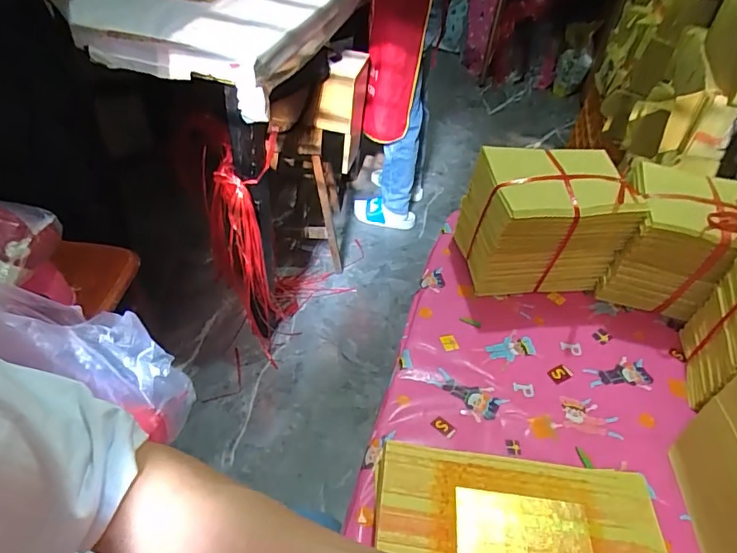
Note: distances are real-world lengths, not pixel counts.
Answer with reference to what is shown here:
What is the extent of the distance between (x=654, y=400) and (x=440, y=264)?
292mm

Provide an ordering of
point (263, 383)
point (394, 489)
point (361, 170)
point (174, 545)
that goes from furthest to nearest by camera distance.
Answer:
point (361, 170), point (263, 383), point (394, 489), point (174, 545)

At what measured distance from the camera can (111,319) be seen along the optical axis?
0.774m

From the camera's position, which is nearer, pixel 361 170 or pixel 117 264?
pixel 117 264

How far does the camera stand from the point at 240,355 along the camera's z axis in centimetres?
144.7

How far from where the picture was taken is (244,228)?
119.4 cm

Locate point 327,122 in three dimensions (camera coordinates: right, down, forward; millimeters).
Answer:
(-120, -455, 1493)

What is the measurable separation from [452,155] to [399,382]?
1.918 meters

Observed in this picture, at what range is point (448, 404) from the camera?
523mm

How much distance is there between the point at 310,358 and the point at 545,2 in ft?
6.358

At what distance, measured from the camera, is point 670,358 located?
59.2 cm

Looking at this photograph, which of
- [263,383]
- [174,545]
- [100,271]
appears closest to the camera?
[174,545]

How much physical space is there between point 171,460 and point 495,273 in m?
0.421

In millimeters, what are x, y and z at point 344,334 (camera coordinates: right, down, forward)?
(-73, 174, 1535)

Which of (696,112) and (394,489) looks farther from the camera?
(696,112)

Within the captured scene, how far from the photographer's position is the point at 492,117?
250.6 centimetres

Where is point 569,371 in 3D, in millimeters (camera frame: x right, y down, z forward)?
(226, 106, 568)

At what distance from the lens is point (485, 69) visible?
2587 millimetres

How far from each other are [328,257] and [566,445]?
4.328 feet

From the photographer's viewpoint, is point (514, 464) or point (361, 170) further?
point (361, 170)

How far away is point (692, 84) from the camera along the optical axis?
1.331 metres

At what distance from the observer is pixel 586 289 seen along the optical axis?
652mm

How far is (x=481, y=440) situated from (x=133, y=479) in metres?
0.326
